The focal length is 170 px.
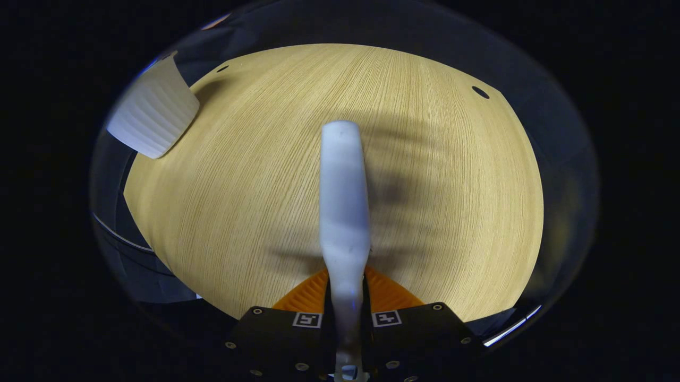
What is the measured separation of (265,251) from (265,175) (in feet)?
0.32

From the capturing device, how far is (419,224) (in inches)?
6.35

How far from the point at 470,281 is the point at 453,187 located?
0.14 meters

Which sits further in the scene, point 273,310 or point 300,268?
point 300,268

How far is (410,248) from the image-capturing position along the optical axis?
15.6 centimetres

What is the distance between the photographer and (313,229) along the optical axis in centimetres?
16.7

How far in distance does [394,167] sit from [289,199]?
120 mm

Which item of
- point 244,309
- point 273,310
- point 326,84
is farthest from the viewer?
point 326,84

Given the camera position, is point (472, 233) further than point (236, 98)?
No

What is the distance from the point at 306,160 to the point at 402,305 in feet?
0.58

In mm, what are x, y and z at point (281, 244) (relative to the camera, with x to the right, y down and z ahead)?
(-62, 59, 164)

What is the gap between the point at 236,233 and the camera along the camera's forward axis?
0.548 ft

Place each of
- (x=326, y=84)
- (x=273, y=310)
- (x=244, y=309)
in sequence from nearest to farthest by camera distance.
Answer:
(x=273, y=310) < (x=244, y=309) < (x=326, y=84)

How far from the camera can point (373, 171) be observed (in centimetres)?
17.7

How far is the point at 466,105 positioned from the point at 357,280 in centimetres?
34.6

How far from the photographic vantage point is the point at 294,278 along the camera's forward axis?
0.15 metres

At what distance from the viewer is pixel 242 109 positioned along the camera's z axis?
0.21m

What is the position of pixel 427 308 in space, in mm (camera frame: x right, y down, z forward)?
(46, 69, 63)

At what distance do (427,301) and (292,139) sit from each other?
0.27m

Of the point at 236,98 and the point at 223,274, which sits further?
the point at 236,98

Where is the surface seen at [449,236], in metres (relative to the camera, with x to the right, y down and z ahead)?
(0.120, 0.052, 0.156)

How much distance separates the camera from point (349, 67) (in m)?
0.22

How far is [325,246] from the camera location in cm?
10.4
